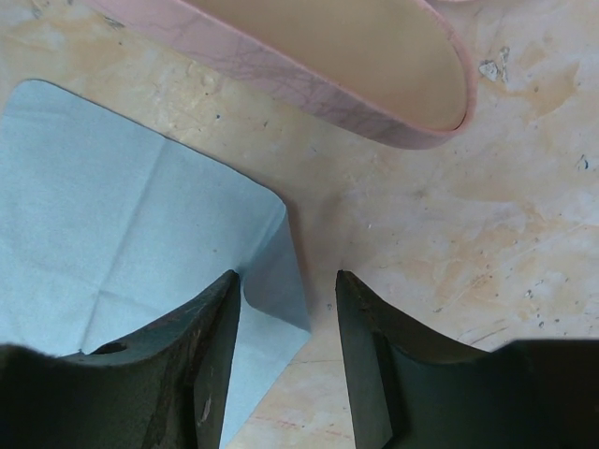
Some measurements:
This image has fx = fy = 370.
The straight-line distance between the gripper tips and the pink case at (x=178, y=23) is 4 inches.
